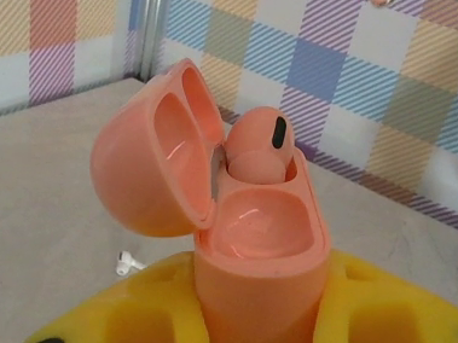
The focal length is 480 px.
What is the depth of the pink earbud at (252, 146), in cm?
10.4
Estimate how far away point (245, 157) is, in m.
0.096
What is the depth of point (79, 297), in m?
0.425
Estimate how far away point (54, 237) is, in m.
0.485
